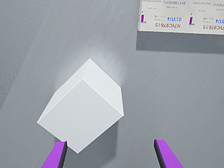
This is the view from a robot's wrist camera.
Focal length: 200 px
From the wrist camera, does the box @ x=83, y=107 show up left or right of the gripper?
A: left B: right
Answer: A: left
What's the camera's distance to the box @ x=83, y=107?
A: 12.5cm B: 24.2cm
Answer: B: 24.2cm
